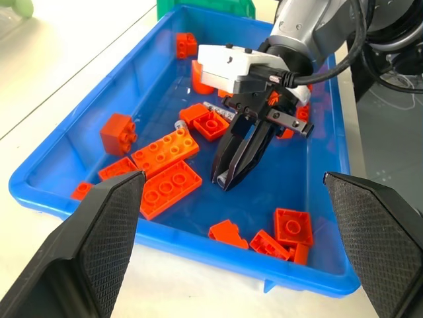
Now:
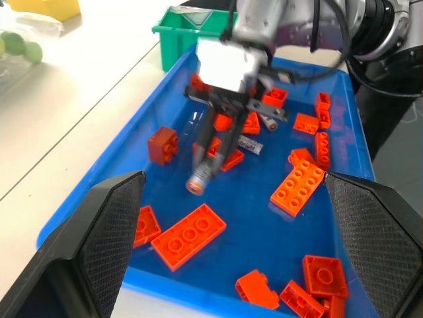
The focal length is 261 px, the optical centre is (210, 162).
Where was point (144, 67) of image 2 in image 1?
[127, 28]
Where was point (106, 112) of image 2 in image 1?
[86, 71]
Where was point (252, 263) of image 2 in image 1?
[224, 214]
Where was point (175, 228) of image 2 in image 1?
[152, 181]
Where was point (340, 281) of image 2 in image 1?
[307, 232]
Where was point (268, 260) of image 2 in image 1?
[241, 213]
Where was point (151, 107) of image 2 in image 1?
[130, 64]
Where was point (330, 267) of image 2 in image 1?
[299, 219]
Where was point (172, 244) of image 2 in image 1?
[149, 195]
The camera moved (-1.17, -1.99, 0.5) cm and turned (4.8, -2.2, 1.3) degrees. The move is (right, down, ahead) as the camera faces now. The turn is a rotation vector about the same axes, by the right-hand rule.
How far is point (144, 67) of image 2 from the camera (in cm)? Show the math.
Match in image 1: (127, 28)
Lens distortion: small
Without the rotation = (127, 28) rotated by (-4.8, 2.2, -1.3) degrees = (138, 58)
Parallax in y = 58 − 67 = -9 px, too small to triangulate
Depth ≈ 44.6 cm
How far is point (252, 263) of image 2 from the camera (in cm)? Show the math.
Match in image 1: (224, 214)
Lens distortion: small
Without the rotation = (224, 214) rotated by (-4.8, 2.2, -1.3) degrees = (236, 237)
Parallax in y = 237 − 263 = -26 px
Pixels from centre = 237 − 162 = 75 px
Depth = (focal length × move down − pixels from centre × move ahead) / parallax = (261 × (-1.99) − 75 × 0.5) / (-26) = (-519.39 − 37.5) / (-26) = -556.89 / (-26) = 21.4 cm
